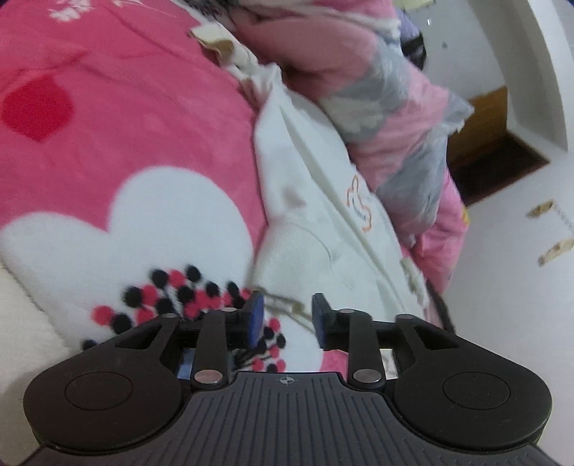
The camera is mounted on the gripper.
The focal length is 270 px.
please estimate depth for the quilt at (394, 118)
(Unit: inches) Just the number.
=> 19.7
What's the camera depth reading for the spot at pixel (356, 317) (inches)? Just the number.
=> 3.8
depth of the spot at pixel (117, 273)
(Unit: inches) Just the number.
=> 4.1
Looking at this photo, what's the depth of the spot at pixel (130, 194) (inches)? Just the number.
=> 4.9
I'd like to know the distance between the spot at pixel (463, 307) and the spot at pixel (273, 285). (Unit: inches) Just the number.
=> 69.5
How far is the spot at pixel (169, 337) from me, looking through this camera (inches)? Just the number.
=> 3.0
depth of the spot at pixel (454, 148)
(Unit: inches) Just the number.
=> 90.5
